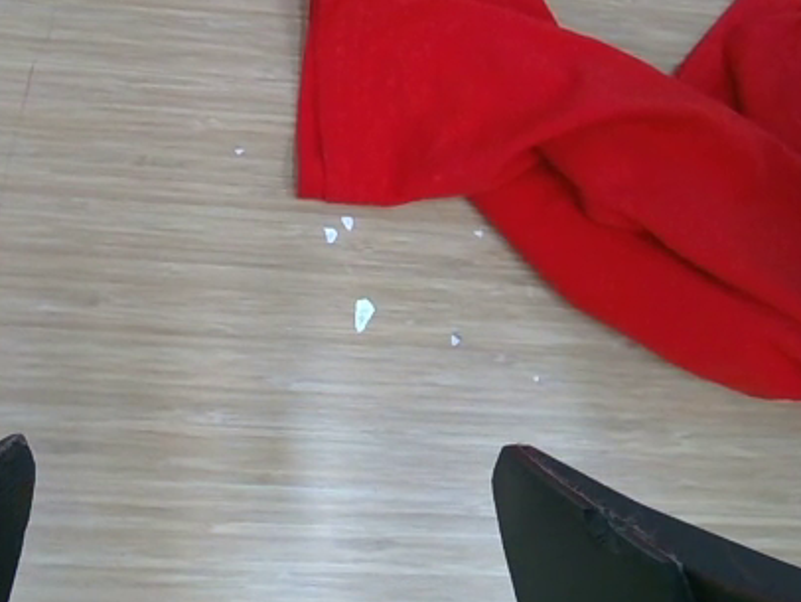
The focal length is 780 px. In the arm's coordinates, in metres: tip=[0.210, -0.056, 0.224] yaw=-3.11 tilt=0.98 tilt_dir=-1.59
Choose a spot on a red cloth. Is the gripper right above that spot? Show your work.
Red cloth: at (713, 206)
Going straight down, the gripper lands at: (235, 450)
Gap right in the image ≈ 0.220 m
Gap up in the image ≈ 0.112 m
Image right, in the arm's axes = (cos(yaw), sin(yaw)) = (cos(-3.11), sin(-3.11)) = (-1.000, -0.032)
Image up, in the arm's axes = (-sin(yaw), cos(yaw)) = (0.032, -1.000)
Move = gap right × image right + gap up × image up = 0.220 × (-1.000, -0.032) + 0.112 × (0.032, -1.000) = (-0.216, -0.119) m
Target = tip + move = (0.210, -0.056) + (-0.216, -0.119) = (-0.006, -0.175) m
Distance to move = √((-0.216)² + (-0.119)²) = 0.247 m
Lined up (within 0.02 m)? 0.247 ≥ 0.02, so no
